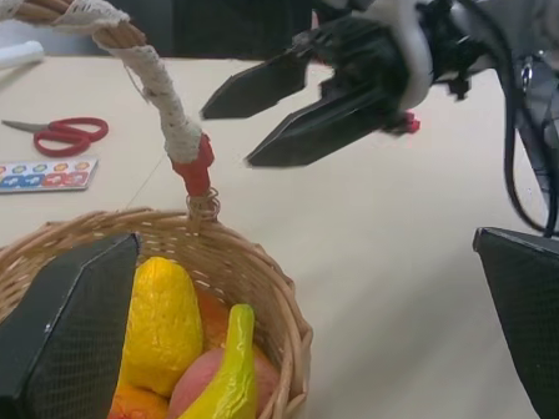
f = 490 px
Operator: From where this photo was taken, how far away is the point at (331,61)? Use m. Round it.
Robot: 0.27 metres
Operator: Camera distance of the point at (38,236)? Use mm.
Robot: 284 millimetres
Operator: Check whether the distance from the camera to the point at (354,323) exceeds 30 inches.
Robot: no
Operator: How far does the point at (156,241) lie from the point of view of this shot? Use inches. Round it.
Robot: 13 inches
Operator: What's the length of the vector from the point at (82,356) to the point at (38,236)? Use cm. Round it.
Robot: 24 centimetres
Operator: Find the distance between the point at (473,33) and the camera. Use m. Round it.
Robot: 0.27 metres
